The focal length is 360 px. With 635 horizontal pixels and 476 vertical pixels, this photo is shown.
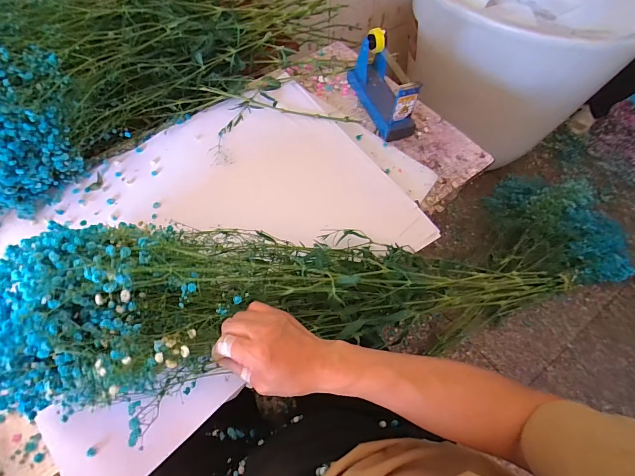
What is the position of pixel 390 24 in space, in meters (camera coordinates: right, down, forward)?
(0.301, -0.892, 1.519)

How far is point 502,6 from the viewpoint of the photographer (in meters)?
1.096

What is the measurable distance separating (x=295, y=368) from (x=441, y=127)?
61.1 cm

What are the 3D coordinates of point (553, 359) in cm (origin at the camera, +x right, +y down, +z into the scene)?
(74.9, 38.9, 118.0)

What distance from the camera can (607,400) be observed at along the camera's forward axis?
1151 millimetres

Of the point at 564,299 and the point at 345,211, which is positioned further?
the point at 564,299

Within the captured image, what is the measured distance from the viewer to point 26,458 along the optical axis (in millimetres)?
439

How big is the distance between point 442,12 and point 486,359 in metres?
1.099

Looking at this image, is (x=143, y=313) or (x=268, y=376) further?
(x=143, y=313)

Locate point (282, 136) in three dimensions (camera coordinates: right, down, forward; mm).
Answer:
(-69, -198, 696)

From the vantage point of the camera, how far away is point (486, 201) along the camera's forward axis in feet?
4.873

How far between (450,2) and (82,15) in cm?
98.0

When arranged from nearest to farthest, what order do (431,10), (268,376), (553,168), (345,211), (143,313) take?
(268,376) → (143,313) → (345,211) → (431,10) → (553,168)

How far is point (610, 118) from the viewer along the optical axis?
187.9 cm

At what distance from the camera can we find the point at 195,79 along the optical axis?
27.88 inches

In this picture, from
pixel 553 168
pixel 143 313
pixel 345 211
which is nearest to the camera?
pixel 143 313

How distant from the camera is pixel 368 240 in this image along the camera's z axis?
22.48 inches

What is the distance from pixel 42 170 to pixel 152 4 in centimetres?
36.2

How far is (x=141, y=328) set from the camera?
41.3 centimetres

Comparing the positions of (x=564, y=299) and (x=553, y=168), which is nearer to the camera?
(x=564, y=299)

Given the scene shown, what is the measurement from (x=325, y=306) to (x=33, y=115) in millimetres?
508

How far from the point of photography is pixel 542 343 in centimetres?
121.9

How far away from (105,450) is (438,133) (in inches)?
30.35
